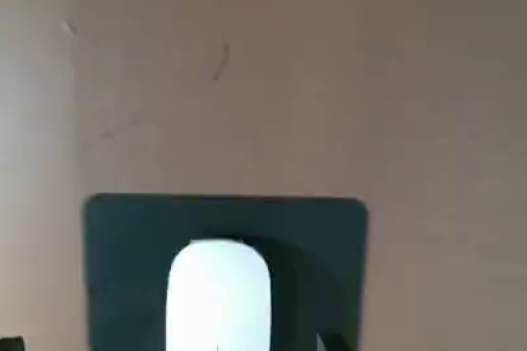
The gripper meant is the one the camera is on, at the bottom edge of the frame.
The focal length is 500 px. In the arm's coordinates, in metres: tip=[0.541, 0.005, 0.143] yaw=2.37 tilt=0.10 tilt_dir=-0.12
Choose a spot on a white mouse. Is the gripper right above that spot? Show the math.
White mouse: at (217, 312)
Spot straight below the gripper: (208, 215)
Gap right in the image ≈ 0.007 m
Gap up in the image ≈ -0.047 m
Image right, in the arm's axes = (cos(yaw), sin(yaw)) = (cos(2.37), sin(2.37)) = (-0.717, 0.697)
Image up, in the arm's axes = (-sin(yaw), cos(yaw)) = (-0.697, -0.717)
Move = gap right * image right + gap up * image up = 0.007 * (-0.717, 0.697) + (-0.047) * (-0.697, -0.717) = (0.028, 0.039) m
New position = tip + move = (0.541, 0.005) + (0.028, 0.039) = (0.569, 0.044) m
Distance to move = sqrt(0.028^2 + 0.039^2) = 0.048 m
Lined up (within 0.02 m)? 0.048 >= 0.02, so no
